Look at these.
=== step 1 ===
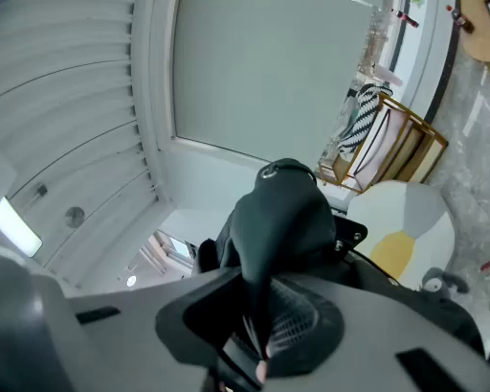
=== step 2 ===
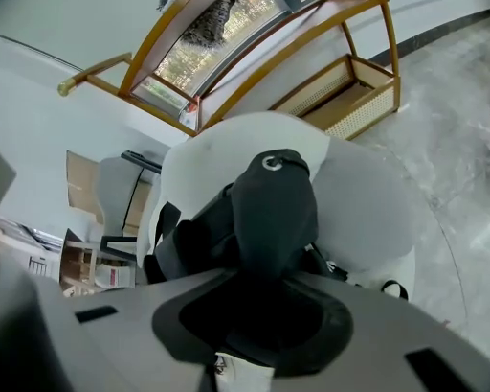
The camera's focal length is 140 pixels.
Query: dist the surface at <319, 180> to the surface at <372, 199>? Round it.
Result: Close to 0.1m.
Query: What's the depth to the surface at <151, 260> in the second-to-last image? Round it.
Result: Approximately 5.7m.
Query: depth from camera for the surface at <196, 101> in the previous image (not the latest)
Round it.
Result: Close to 1.4m.
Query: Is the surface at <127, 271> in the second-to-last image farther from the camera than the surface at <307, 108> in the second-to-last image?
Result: Yes.
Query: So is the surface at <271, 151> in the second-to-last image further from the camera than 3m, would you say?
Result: No.
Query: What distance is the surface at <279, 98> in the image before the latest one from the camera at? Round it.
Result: Close to 1.1m.
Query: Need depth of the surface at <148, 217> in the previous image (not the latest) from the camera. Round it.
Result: Estimated at 2.1m.
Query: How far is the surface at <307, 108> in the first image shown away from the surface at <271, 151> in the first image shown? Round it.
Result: approx 0.5m
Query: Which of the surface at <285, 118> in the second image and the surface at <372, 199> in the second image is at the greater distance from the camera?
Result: The surface at <285, 118> in the second image is deeper.
